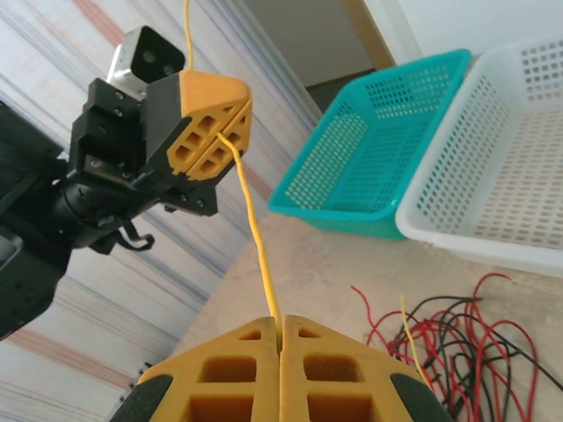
Q1. The point at (149, 257) is it farther from camera than the point at (413, 352)? Write 1 for yes and 0 for no.
A1. 1

Q2. From the camera, how far is the point at (116, 185) in inches? Tell me briefly.
A2. Maybe 8.4 in.

Q3. Does the point at (341, 33) appear deeper in the image than the point at (150, 49)? Write 1 for yes and 0 for no.
A3. 1

Q4. Could you estimate how far the point at (386, 13) is from the camera in inches? Tell me briefly.
A4. Close to 27.0 in.

Q5. Estimate the camera's range to the point at (539, 30). Measure in inches. Tell me briefly.
A5. I'd say 22.2 in.

Q6. In three-dimensional space, how far apart are the point at (341, 33) and the point at (539, 30) in inches? Tell me briefly.
A6. About 85.5 in.

